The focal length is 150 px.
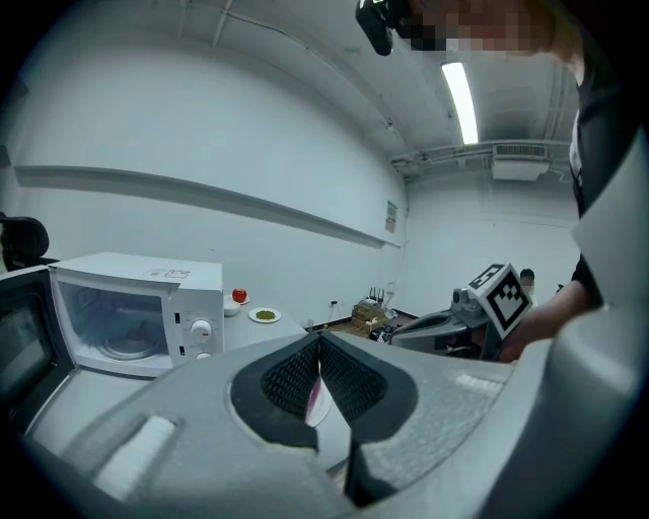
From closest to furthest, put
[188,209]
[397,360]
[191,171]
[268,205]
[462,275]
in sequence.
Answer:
[397,360], [191,171], [188,209], [268,205], [462,275]

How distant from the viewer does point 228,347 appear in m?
0.41

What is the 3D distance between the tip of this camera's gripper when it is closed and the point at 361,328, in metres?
2.46

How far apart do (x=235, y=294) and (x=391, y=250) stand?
9.513 ft

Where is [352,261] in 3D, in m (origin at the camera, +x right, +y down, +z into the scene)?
(0.478, 0.074, 2.279)

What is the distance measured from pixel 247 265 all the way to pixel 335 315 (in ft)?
4.92

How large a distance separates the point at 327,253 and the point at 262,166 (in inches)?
48.11

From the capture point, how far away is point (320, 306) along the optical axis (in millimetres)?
2010

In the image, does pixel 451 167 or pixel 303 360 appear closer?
pixel 303 360

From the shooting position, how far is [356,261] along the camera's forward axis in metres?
2.34

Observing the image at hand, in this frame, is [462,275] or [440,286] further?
[440,286]

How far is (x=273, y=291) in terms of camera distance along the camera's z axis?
1.55m

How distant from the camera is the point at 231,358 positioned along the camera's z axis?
0.06m

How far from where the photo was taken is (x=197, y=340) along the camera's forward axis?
0.724 feet

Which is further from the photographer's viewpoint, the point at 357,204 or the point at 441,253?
the point at 441,253

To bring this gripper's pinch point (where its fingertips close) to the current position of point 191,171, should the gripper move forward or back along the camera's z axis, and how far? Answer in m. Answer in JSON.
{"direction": "forward", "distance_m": 0.739}

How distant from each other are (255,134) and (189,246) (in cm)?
112.1

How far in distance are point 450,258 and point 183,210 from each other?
3.84 metres

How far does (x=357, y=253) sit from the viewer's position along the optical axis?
2334 millimetres

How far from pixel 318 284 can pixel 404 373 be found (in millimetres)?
1905

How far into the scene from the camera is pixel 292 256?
164.1 cm

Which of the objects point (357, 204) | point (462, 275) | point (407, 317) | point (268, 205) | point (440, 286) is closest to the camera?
point (268, 205)

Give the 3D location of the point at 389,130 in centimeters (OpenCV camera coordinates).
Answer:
(97.2, -177.1, 168.4)

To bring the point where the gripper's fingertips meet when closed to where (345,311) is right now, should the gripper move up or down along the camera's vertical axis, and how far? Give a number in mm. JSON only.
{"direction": "down", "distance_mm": 842}

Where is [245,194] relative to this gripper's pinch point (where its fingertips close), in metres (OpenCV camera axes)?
(-0.623, -0.566, 1.033)

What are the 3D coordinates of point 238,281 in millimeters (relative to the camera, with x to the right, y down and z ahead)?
(-756, 234, 1313)

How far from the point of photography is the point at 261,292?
1.47 meters
